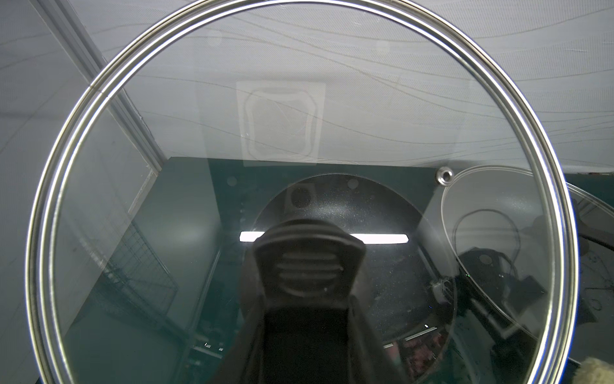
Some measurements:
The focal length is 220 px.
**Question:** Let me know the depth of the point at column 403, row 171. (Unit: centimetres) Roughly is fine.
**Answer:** 55 centimetres.

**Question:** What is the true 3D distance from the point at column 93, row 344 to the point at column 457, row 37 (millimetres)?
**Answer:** 554 millimetres.

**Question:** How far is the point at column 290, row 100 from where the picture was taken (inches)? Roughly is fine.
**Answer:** 17 inches.

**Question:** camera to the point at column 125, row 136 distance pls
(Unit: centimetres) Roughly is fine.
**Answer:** 48 centimetres.

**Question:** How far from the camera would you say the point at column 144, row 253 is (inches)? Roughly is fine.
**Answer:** 17 inches.

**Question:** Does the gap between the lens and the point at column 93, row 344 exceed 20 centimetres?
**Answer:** Yes.

